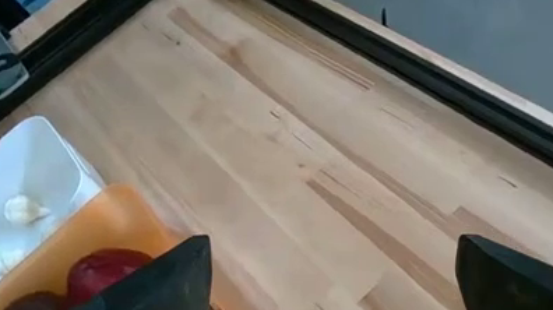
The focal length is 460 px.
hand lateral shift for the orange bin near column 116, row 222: left: 0.179 metres
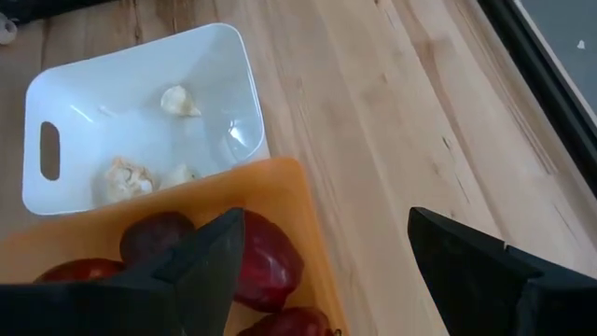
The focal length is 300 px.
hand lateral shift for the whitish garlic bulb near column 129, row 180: left: 0.171 metres
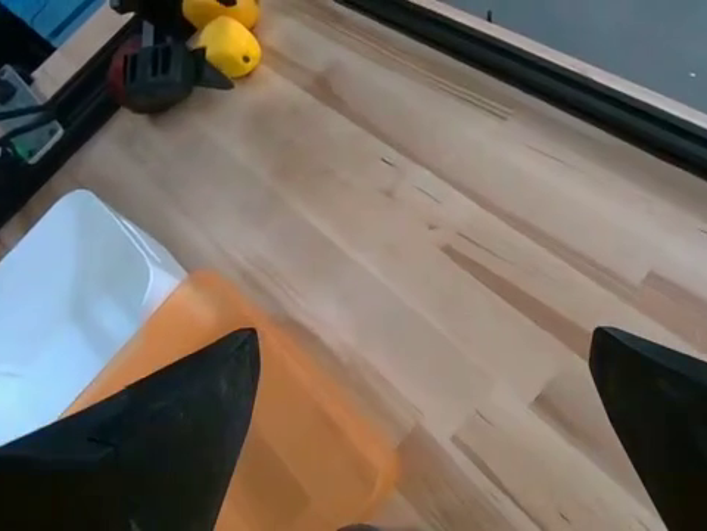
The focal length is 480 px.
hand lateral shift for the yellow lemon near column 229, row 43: left: 0.166 metres
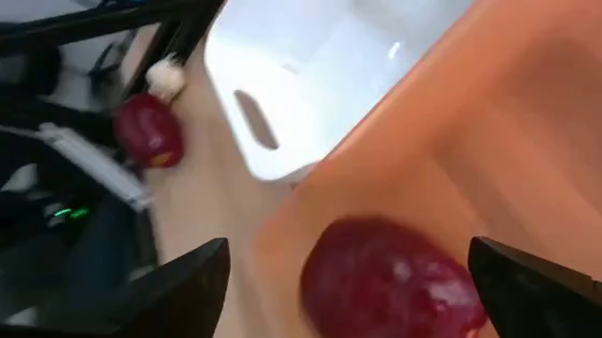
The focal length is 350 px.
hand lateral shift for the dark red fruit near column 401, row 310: right: 0.024 metres
